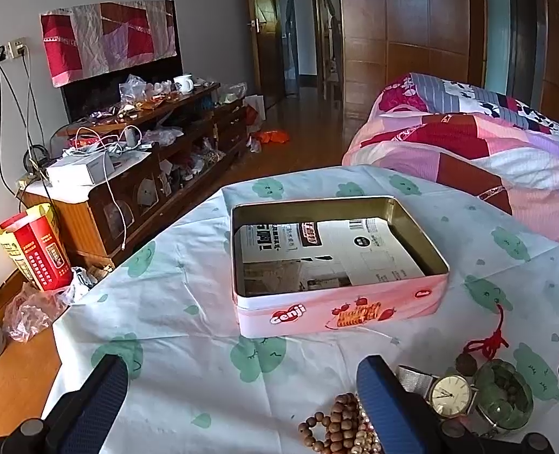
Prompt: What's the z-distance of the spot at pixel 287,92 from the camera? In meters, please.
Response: It's about 4.105 meters away.

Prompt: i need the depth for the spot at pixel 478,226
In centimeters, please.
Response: Depth: 40.9 centimeters.

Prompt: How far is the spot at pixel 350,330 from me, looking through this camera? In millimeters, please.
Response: I'd say 280 millimeters.

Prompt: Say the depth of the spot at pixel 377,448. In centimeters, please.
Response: 16.9 centimeters or so.

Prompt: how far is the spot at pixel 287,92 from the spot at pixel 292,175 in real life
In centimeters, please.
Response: I get 396.0 centimeters.

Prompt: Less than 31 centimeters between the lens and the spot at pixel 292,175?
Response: No.

